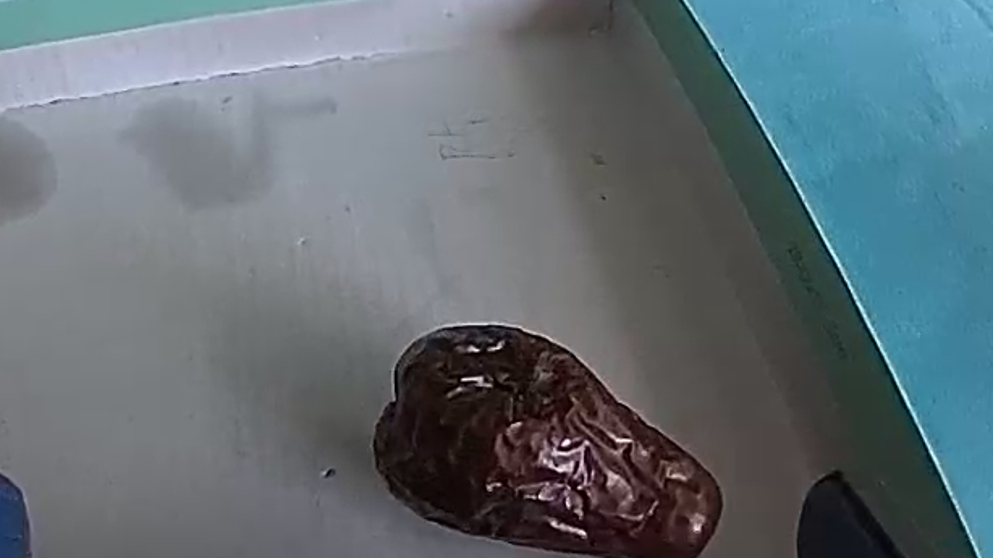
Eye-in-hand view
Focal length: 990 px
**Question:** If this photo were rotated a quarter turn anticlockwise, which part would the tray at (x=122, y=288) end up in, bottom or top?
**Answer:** bottom

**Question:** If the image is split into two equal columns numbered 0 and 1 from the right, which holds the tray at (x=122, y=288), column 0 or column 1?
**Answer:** column 1

